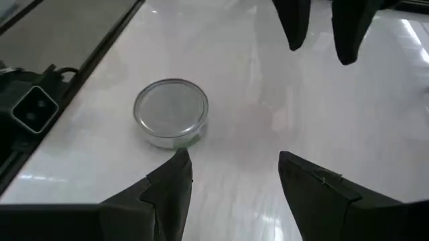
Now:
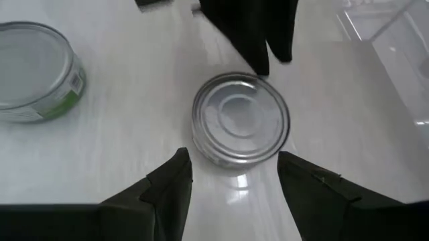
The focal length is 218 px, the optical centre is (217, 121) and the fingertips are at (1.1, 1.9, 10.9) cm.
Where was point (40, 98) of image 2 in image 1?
[180, 135]
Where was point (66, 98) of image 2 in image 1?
[193, 138]
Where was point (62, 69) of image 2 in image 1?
[198, 118]
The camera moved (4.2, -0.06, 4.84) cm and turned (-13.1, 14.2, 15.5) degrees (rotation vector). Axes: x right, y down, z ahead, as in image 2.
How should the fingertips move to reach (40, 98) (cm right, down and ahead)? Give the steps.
In image 1: (180, 135)
Lens distortion: small
Without the rotation = (180, 135) rotated by (13.1, -14.2, -15.5) degrees = (119, 102)
Disparity in x = 119 − 40 = 79 px
Pixels from centre = 119 − 217 = -98 px
Depth = (focal length × move right − pixels from centre × move ahead) / disparity = (218 × 4.2 − (-98) × 4.84) / 79 = (915.6 − (-474.32)) / 79 = 1389.92 / 79 = 17.6 cm
Right of the camera ≈ -14.5 cm
Down from the camera ≈ -2.0 cm
From the fingertips = (right, down, depth) − fingertips = (-14.5, -2.0, 17.6) − (1.1, 1.9, 10.9) = (-15.6, -3.9, 6.7) cm
If I closed now, would that point be between the fingertips? no
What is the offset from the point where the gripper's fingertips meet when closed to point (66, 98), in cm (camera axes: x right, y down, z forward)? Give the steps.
In image 1: (193, 138)
Lens distortion: small
Without the rotation = (193, 138) rotated by (13.1, -14.2, -15.5) degrees = (135, 102)
Disparity in x = 135 − 66 = 69 px
Pixels from centre = 135 − 217 = -82 px
Depth = (focal length × move right − pixels from centre × move ahead) / disparity = (218 × 4.2 − (-82) × 4.84) / 69 = (915.6 − (-396.88)) / 69 = 1312.48 / 69 = 19.0 cm
Right of the camera ≈ -13.4 cm
Down from the camera ≈ -2.1 cm
From the fingertips = (right, down, depth) − fingertips = (-13.4, -2.1, 19.0) − (1.1, 1.9, 10.9) = (-14.5, -4.0, 8.1) cm
If I closed now, would that point be between the fingertips? no
